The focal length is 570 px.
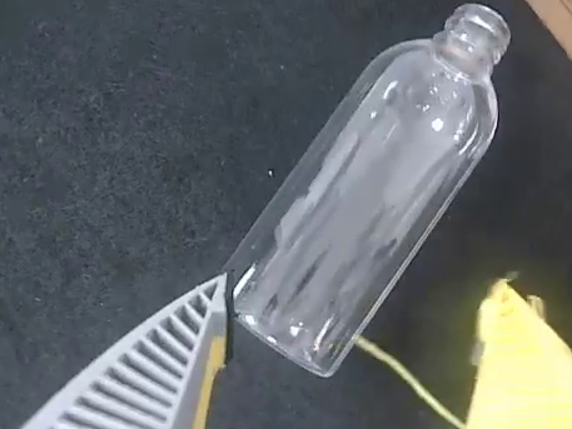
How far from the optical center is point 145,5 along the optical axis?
0.204 meters

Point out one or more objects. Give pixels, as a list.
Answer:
- clear uncapped bottle (376, 200)

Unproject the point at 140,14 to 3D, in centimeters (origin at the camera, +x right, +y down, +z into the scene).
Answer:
(-5.2, -7.2, 20.4)

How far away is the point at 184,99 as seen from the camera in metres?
0.197

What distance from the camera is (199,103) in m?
0.196

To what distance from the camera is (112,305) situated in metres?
0.187

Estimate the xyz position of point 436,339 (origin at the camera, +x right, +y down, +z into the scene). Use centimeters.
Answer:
(4.7, 3.9, 17.6)

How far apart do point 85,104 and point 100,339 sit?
81mm

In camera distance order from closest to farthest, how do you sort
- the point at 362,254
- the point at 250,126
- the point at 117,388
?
the point at 117,388
the point at 362,254
the point at 250,126

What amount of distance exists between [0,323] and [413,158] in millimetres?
144

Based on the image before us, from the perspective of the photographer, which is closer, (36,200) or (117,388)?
(117,388)

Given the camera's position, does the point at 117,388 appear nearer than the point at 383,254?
Yes

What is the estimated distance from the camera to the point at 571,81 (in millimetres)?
184

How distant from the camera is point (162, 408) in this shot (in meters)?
0.092

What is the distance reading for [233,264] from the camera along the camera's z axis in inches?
7.32

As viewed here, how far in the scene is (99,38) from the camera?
0.204 meters

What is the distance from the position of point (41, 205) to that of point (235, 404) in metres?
0.094
